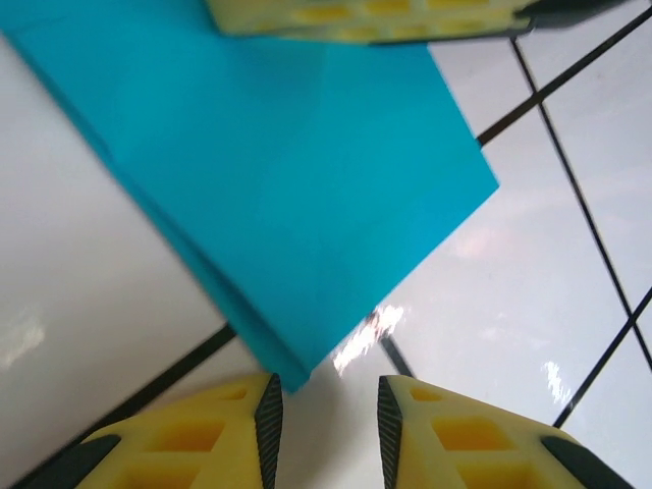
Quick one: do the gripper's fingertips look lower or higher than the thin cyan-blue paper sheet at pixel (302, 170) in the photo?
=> Lower.
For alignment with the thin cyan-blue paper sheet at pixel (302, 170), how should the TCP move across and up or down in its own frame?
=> Left 0.7 centimetres, up 4.5 centimetres.
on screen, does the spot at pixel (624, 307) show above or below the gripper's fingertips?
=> Above.
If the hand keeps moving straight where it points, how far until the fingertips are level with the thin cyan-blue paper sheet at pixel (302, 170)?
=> 3.0 centimetres.
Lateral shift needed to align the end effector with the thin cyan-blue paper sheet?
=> Left 0.7 centimetres.
